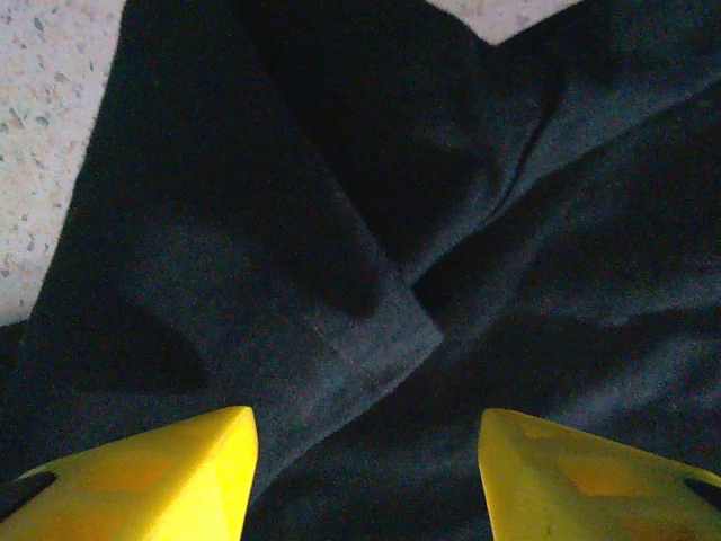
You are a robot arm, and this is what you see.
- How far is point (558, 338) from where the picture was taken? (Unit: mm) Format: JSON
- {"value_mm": 119}
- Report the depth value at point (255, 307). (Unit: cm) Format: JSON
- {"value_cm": 11.1}
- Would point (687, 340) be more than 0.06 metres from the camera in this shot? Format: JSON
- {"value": true}
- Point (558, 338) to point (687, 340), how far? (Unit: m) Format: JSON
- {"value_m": 0.032}
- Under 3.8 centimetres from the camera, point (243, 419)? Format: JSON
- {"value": false}
